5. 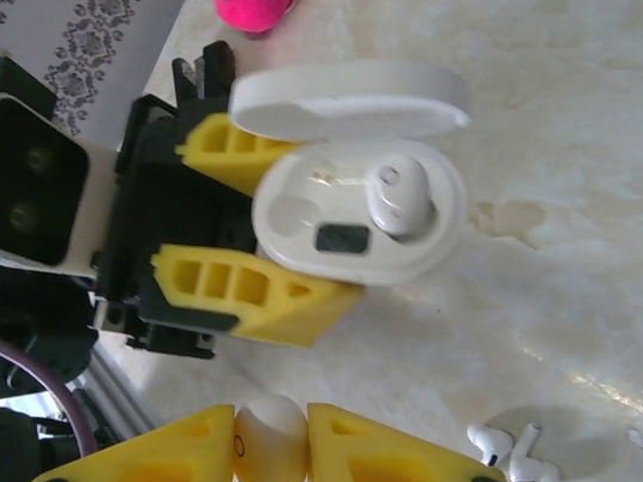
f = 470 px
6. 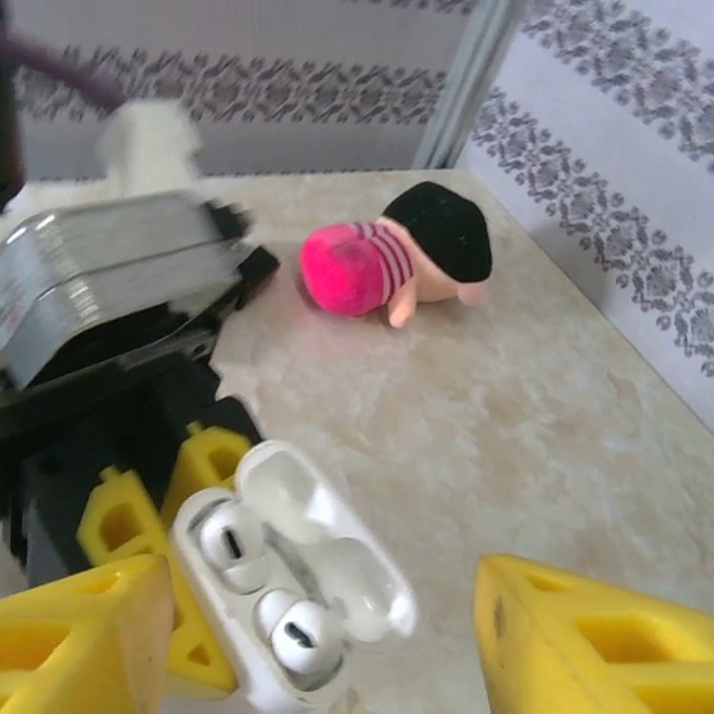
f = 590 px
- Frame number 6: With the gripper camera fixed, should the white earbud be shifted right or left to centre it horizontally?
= right
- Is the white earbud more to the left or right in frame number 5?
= right
